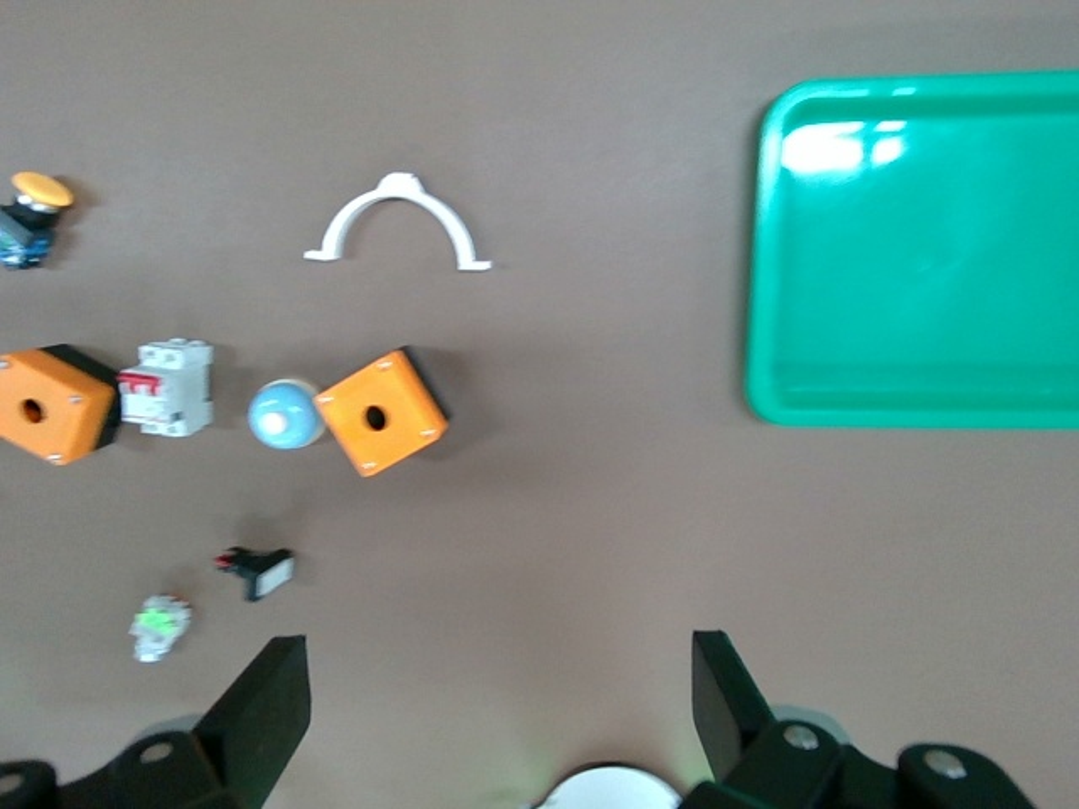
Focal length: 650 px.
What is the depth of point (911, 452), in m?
0.560
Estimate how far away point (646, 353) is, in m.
0.557
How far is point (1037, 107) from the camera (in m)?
0.479
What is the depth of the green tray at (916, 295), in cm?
49.1
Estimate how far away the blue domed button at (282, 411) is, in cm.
56.5
